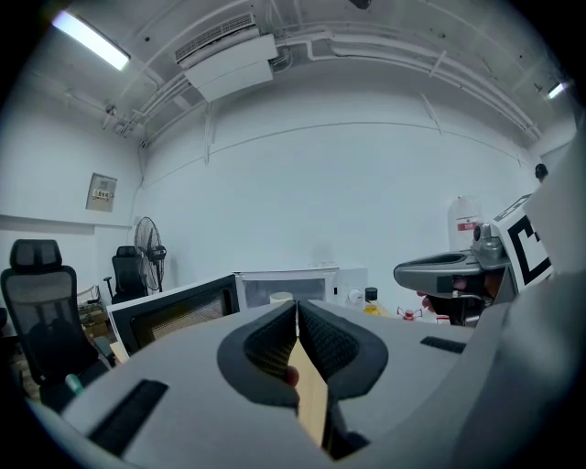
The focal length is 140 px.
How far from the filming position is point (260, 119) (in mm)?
1227

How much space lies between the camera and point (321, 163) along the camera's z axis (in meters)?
1.089

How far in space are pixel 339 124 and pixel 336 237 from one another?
1.084m

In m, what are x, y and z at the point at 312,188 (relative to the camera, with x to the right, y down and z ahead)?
(0.148, -0.375, 1.091)

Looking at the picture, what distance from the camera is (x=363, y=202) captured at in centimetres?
101.6

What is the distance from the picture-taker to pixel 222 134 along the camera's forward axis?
130.2cm

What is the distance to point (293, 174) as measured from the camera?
1125mm

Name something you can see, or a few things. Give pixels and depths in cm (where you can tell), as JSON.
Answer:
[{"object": "cup", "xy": [280, 298]}, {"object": "microwave", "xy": [301, 284], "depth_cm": 65.3}]

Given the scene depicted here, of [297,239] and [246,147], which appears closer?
[297,239]

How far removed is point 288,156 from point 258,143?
37.1cm

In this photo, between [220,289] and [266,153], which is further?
[266,153]

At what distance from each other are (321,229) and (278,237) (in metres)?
0.351

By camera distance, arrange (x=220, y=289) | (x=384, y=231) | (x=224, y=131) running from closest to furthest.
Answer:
(x=220, y=289), (x=384, y=231), (x=224, y=131)

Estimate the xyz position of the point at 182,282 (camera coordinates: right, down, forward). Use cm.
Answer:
(-129.5, 56.3, 130.0)

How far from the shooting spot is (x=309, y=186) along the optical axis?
1.095m

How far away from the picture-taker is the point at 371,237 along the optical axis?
3.251 feet

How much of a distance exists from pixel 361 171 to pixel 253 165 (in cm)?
96.8

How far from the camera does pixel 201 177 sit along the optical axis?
1.306 metres
